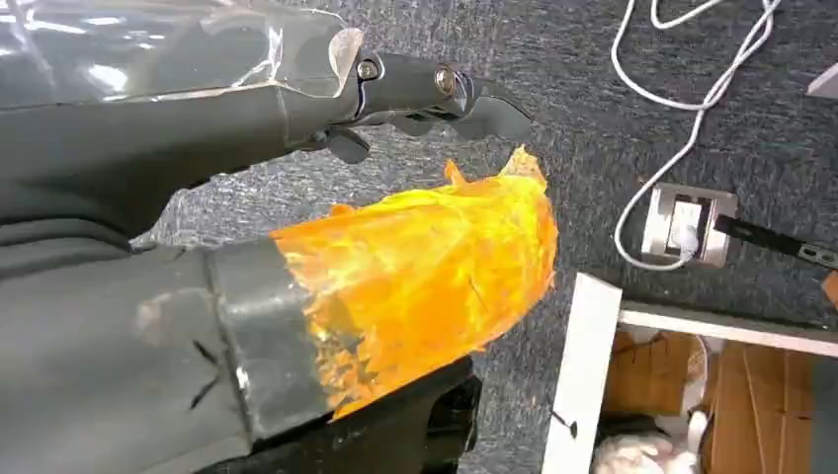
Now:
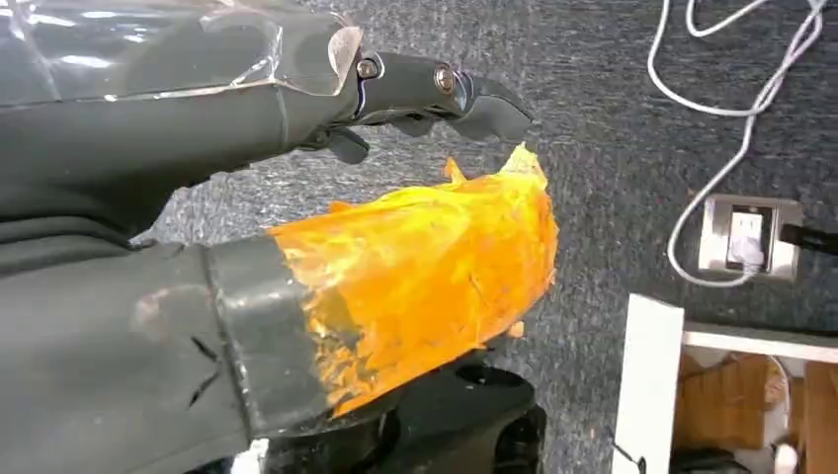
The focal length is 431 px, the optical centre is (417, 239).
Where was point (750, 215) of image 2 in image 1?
[691, 205]
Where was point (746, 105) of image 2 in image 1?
[698, 99]
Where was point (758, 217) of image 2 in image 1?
[698, 207]
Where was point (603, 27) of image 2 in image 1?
[572, 9]
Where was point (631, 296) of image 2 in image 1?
[578, 275]
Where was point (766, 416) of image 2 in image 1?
[686, 386]
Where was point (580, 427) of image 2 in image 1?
[523, 394]
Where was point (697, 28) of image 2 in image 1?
[659, 19]
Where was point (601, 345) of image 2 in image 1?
[547, 319]
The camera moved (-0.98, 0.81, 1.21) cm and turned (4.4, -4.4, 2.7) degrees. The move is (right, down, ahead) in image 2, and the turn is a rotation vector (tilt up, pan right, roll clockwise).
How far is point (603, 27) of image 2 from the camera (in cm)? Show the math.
In image 1: (572, 9)
Lens distortion: small
With the camera's turn undone = (572, 9) rotated by (-4.4, 4.4, -2.7) degrees = (593, 36)
Shift in x = 593 - 603 = -10 px
Pixels from centre = 593 - 417 = 176 px
Depth = (focal length · move right - pixels from centre · move ahead) / shift = (431 · (-0.98) - 176 · 1.21) / (-10) = (-422.38 - 212.96) / (-10) = -635.34 / (-10) = 63.5 cm
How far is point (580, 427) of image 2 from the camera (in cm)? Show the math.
In image 1: (523, 394)
Lens distortion: small
With the camera's turn undone = (523, 394) rotated by (-4.4, 4.4, -2.7) degrees = (571, 430)
Shift in x = 571 - 580 = -9 px, too small to triangulate
Depth ≈ 61.3 cm
